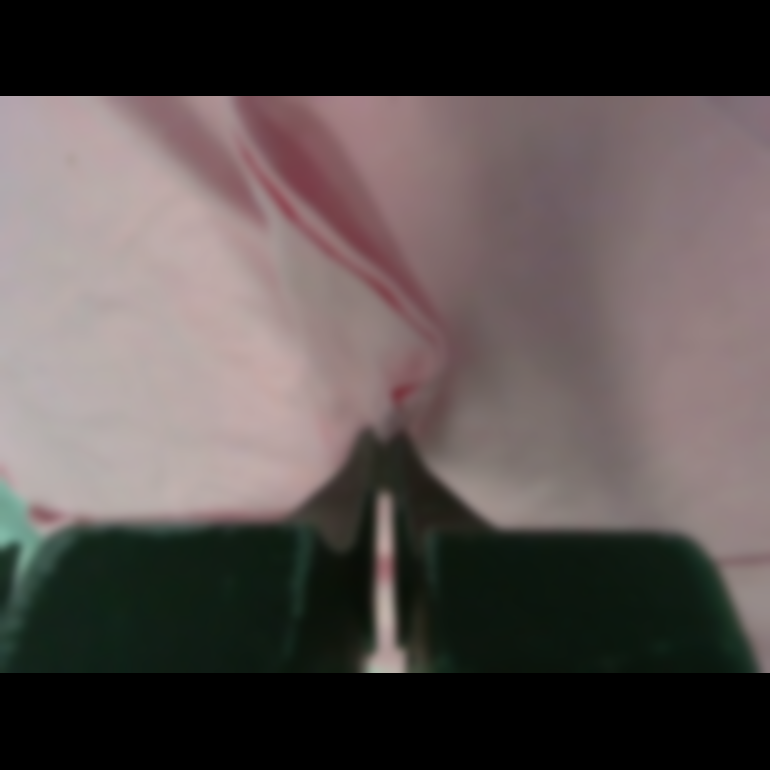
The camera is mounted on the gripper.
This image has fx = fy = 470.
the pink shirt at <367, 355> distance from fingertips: 0.028 metres
